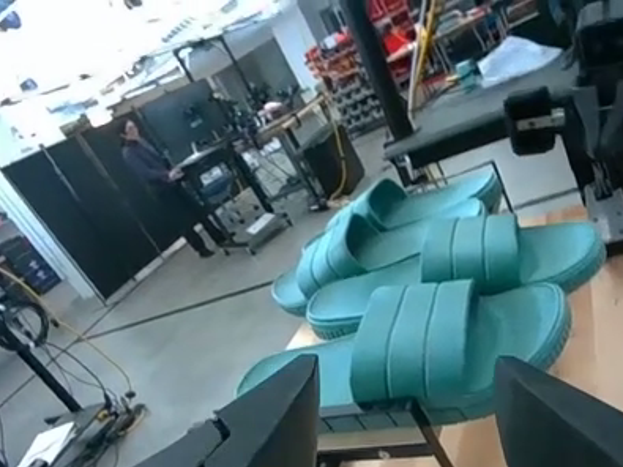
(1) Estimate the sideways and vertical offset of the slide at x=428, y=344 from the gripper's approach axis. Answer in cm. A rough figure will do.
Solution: The gripper should go 3 cm to the right and 9 cm down.
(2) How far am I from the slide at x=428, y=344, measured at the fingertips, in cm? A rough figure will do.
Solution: 21 cm away.
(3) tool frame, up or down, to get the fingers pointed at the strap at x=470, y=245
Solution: To aim directly at the strap at x=470, y=245, the end effector must shift, in its own frame, down.
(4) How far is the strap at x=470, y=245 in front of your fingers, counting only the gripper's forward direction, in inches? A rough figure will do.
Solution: That'd be 11 in.
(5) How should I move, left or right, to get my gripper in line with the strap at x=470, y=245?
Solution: The answer is right.
